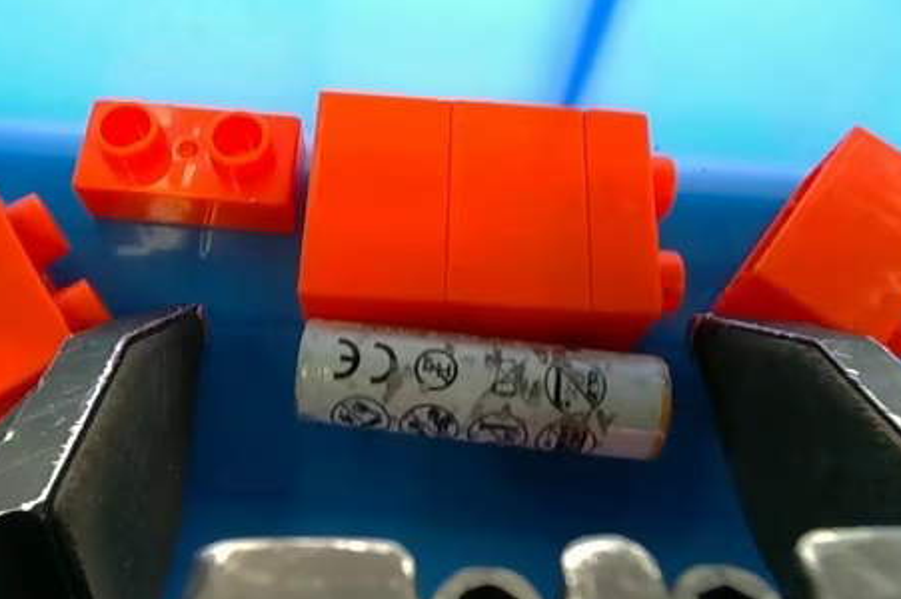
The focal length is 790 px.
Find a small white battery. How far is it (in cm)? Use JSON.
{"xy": [398, 380], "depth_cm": 9.5}
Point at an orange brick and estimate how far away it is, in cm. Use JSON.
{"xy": [154, 164], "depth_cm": 10.7}
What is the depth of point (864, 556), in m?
0.053
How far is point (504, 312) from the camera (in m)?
0.096
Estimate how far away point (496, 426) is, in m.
0.096
